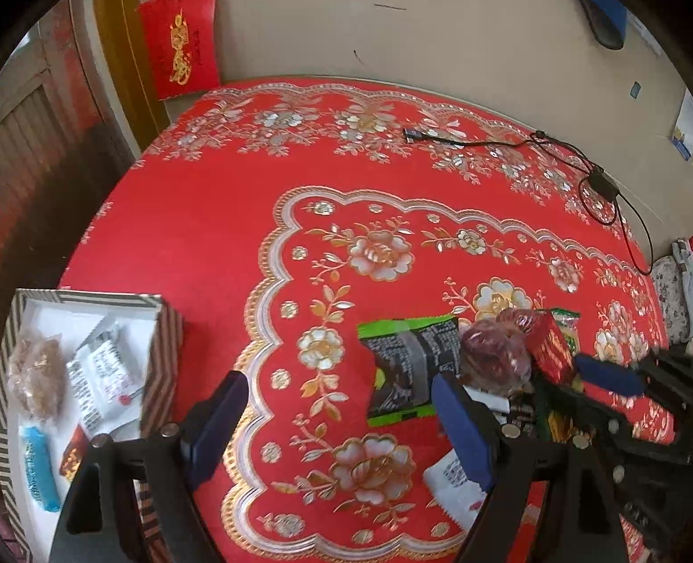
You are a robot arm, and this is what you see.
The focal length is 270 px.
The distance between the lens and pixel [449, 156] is 275 millimeters.
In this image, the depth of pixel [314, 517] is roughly 109 millimeters.
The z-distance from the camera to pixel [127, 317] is 145 millimeters.
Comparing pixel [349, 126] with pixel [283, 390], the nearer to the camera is pixel [283, 390].
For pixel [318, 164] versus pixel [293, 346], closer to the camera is pixel [293, 346].
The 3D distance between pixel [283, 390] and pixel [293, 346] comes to 28 millimeters.
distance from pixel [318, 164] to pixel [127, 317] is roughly 210 millimeters
